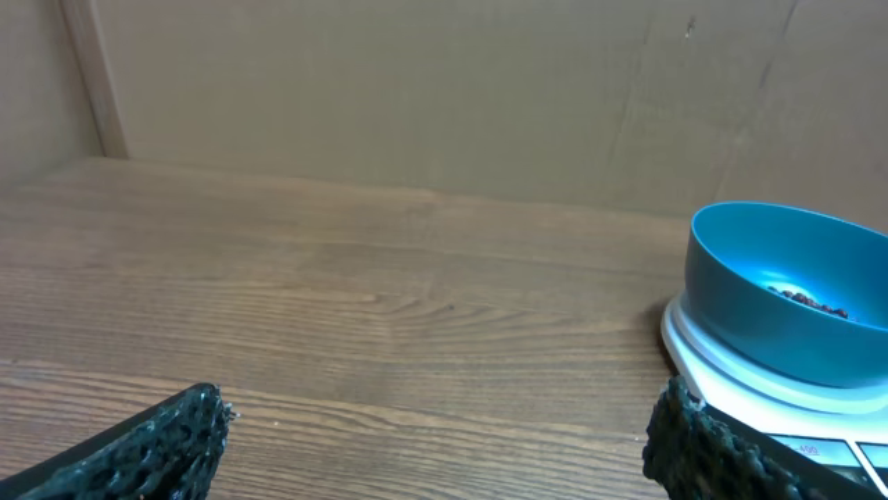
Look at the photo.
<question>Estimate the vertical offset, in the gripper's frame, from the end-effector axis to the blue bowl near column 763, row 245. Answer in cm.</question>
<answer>The TCP, moving up or down in gripper coordinates to center on the blue bowl near column 763, row 245, needs to go 9.4 centimetres down.</answer>
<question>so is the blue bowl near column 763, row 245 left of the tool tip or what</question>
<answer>No</answer>
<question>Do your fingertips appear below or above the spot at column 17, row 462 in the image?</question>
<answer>In the image, the fingertips are above the spot at column 17, row 462.</answer>
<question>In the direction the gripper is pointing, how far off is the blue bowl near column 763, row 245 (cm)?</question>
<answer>28.1 centimetres along the approach axis.</answer>
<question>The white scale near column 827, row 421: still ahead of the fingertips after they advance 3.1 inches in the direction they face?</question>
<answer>Yes</answer>
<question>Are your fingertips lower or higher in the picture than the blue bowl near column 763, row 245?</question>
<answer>The fingertips are lower in the picture.</answer>
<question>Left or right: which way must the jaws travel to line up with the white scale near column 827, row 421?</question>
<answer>Pretty sure it's right.</answer>
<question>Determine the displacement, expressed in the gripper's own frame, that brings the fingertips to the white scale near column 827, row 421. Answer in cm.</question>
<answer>Go 24.5 centimetres to the right, 15.1 centimetres down and 13.8 centimetres forward.</answer>
